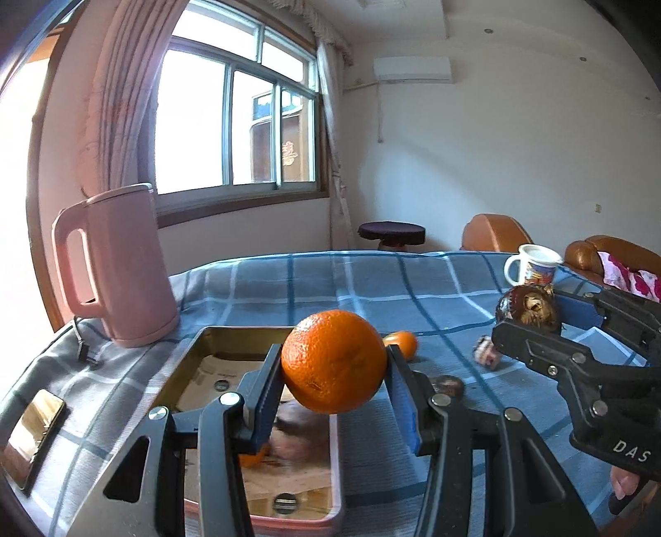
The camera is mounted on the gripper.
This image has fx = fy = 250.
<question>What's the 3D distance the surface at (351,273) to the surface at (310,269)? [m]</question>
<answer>0.074</answer>
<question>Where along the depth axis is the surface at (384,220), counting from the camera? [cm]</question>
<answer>261.4</answer>
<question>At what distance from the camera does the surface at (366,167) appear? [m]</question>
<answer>2.476</answer>
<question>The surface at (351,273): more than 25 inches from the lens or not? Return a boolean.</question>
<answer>False</answer>
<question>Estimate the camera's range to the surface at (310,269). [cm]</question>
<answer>45.2</answer>
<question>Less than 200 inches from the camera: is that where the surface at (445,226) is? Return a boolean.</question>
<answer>True</answer>
